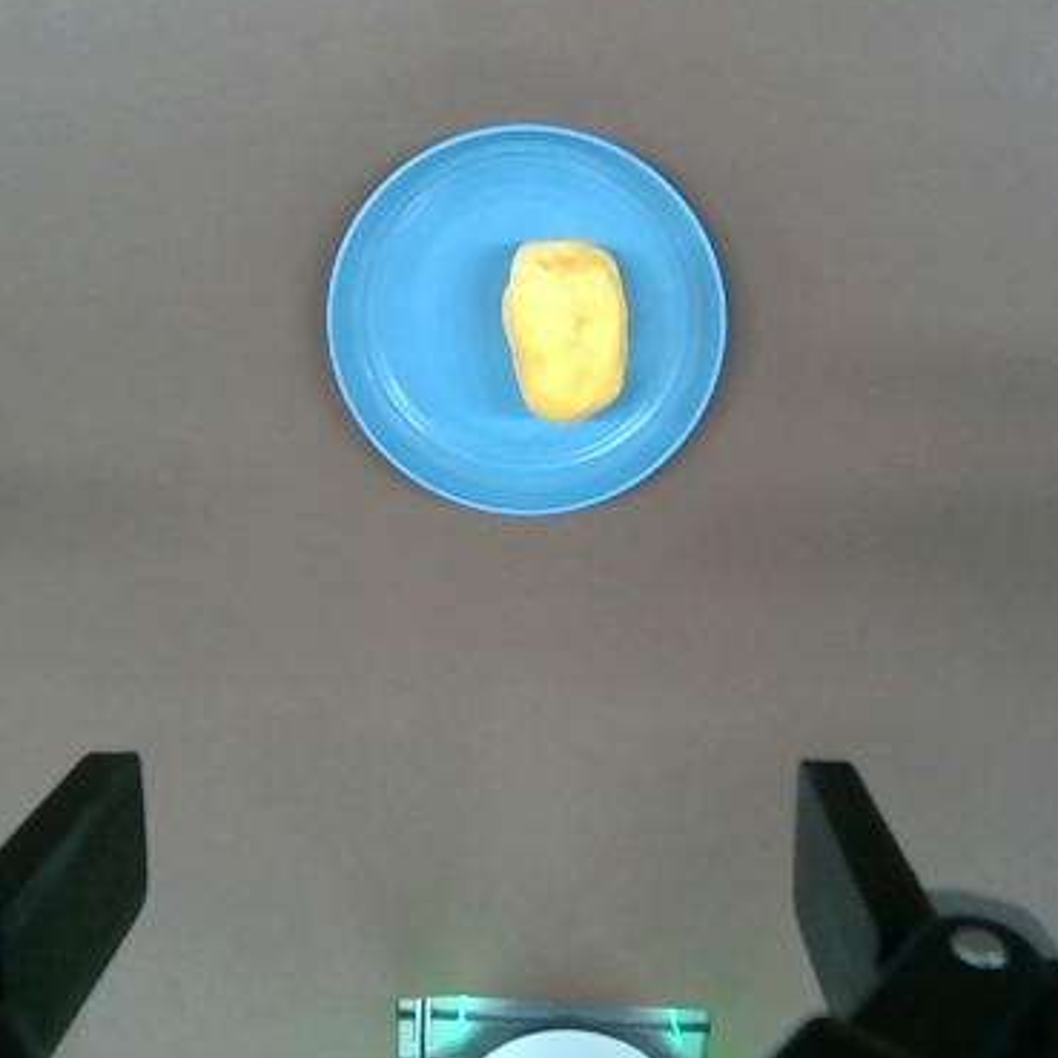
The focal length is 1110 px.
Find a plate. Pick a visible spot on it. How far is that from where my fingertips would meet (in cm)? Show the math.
Where the fingertips would meet: pixel (481, 784), depth ~ 16.4 cm
Plate: pixel (422, 368), depth ~ 57.6 cm
Forward = object depth - fingertip depth = 57.6 - 16.4 = 41.2 cm
Right of the fingertips ~ -5.8 cm
Down from the fingertips ~ -6.6 cm
Straight-line distance = sqrt(forward**2 + right**2 + down**2) = sqrt(41.2**2 + (-5.8)**2 + (-6.6)**2) = 42.1 cm
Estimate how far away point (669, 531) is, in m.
0.600
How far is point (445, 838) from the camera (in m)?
0.650
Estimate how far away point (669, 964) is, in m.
0.670
